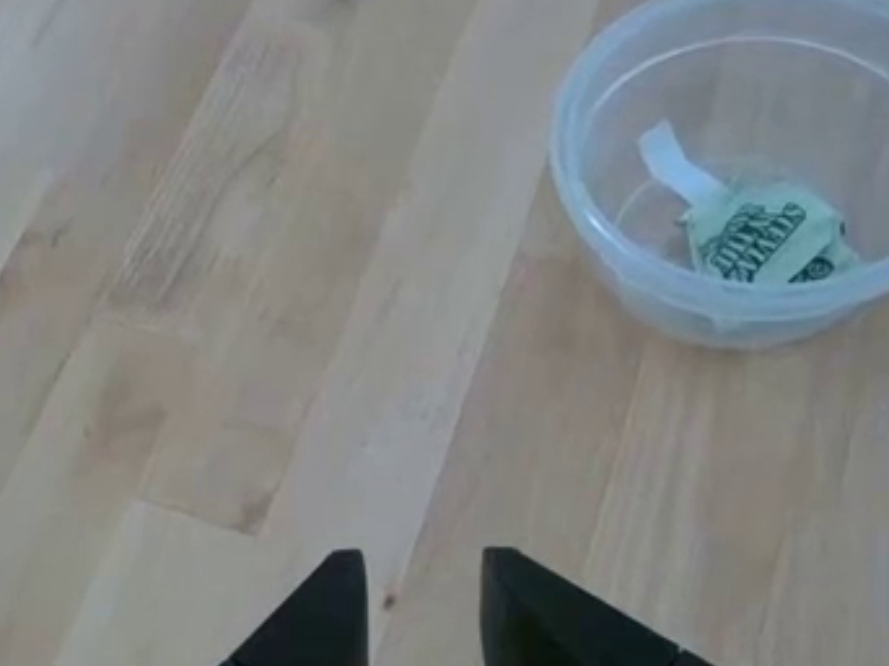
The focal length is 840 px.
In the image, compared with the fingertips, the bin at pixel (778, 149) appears higher.
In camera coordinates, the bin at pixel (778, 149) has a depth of 25.6 cm.
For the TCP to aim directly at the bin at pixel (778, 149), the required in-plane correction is 12.4 cm right and 4.9 cm up.
